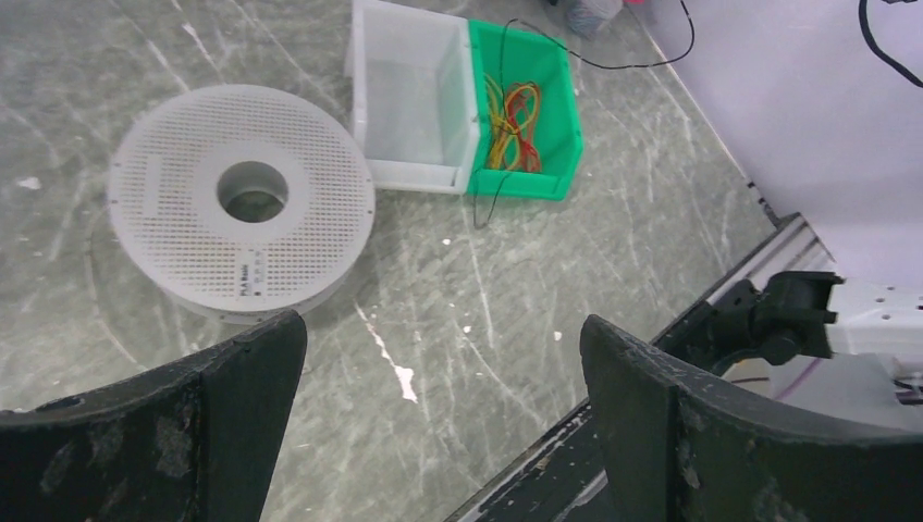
**What does the white perforated spool located at (x=242, y=271) measure across (metres)? Leave out the unit.**
0.198

**Give the depth of the green plastic bin located at (x=537, y=62) relative to the camera. Measure in metres. Leave out the unit.**
0.557

**Which one's nearer, the translucent white plastic bin located at (x=408, y=57) or the white perforated spool located at (x=242, y=271)?**
white perforated spool

**Distance of the white perforated spool located at (x=242, y=271) relative to the green plastic bin located at (x=537, y=62) (metres)? Leave out the unit.**
0.407

